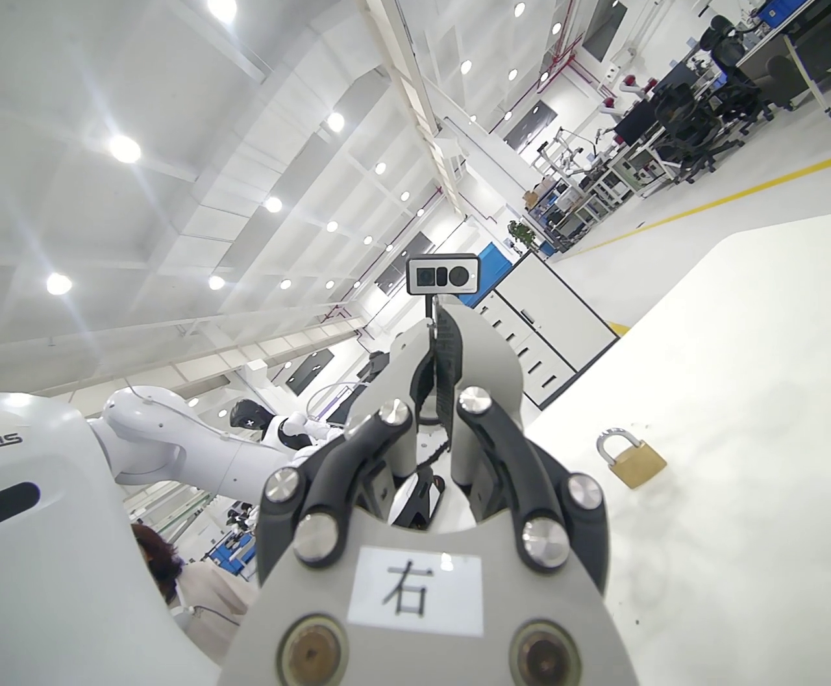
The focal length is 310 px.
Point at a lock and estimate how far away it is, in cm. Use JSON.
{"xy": [632, 460], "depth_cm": 29.4}
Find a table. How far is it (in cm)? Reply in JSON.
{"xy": [713, 324], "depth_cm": 37.6}
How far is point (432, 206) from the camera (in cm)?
620.1
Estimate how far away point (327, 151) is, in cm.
372.1
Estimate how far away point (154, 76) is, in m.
2.13
